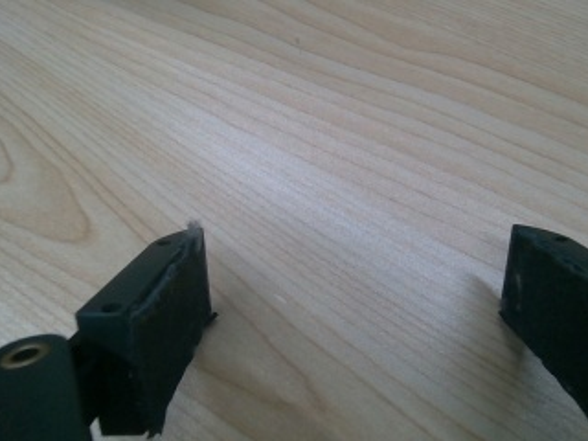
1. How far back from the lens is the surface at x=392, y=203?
I'd estimate 0.124 m.
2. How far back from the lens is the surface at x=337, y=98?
I'd estimate 0.146 m.
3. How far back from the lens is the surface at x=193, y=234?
I'd estimate 0.089 m.
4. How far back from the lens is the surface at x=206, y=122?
I'd estimate 0.143 m.
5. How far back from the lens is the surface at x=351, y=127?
I'd estimate 0.139 m.
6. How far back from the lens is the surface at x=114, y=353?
I'd estimate 0.063 m.
